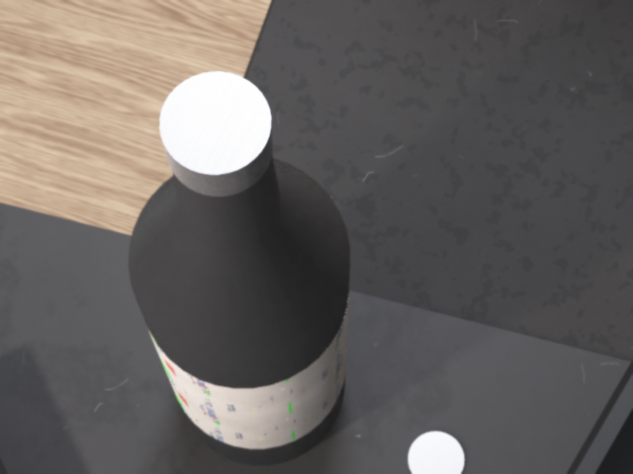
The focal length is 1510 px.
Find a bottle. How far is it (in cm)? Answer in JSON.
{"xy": [242, 278], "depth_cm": 47.4}
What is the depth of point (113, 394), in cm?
69.2
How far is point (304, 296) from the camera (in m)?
0.49
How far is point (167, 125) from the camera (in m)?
0.41
